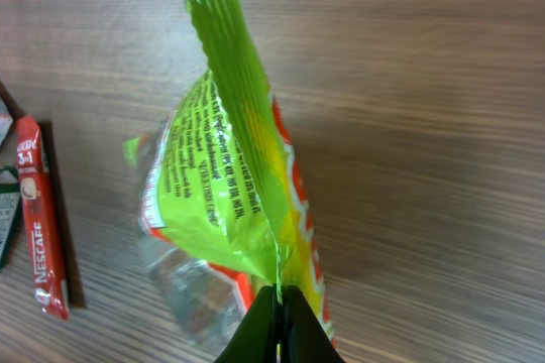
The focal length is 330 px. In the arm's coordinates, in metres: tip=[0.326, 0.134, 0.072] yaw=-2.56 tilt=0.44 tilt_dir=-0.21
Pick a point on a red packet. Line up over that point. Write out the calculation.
Red packet: pixel (37, 201)
Going straight down, the gripper lands at: (332, 226)
Offset right in the image: about -0.218 m
Offset up in the image: about 0.002 m
Image right, in the arm's axes = (cos(yaw), sin(yaw)) = (cos(-2.56), sin(-2.56)) = (-0.836, -0.549)
Image up, in the arm's axes = (-sin(yaw), cos(yaw)) = (0.549, -0.836)
Move = offset right * image right + offset up * image up = -0.218 * (-0.836, -0.549) + 0.002 * (0.549, -0.836) = (0.183, 0.118) m
New position = tip + move = (0.326, 0.134) + (0.183, 0.118) = (0.509, 0.252) m
Distance to move = sqrt(0.183^2 + 0.118^2) = 0.218 m
Already lined up (within 0.02 m)? 0.218 >= 0.02, so no
